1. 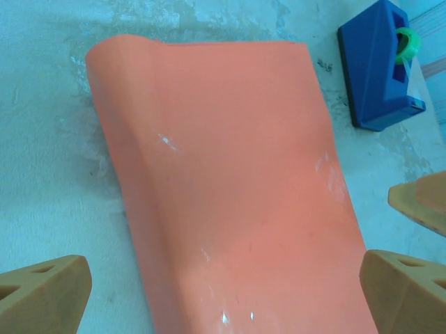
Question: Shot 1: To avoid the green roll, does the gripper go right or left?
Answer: left

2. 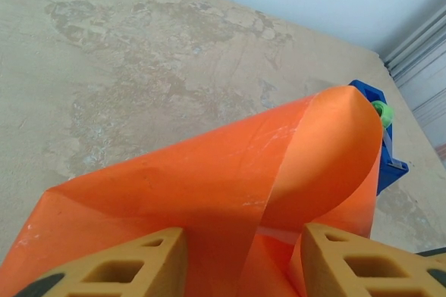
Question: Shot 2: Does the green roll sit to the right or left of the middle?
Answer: right

